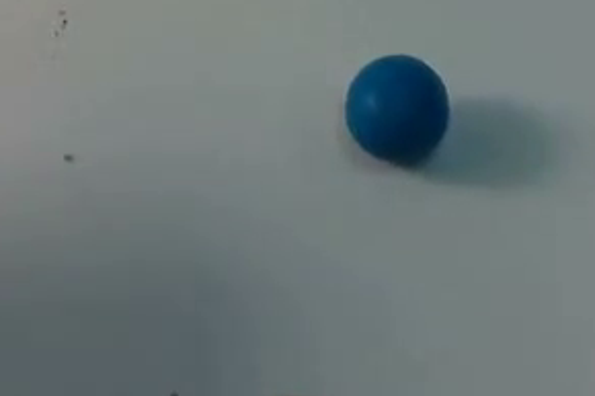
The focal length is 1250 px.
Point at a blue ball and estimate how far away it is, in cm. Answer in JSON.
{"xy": [397, 109], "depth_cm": 49.0}
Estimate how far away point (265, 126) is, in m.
0.535
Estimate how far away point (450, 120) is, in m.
0.534
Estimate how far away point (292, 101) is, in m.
0.543
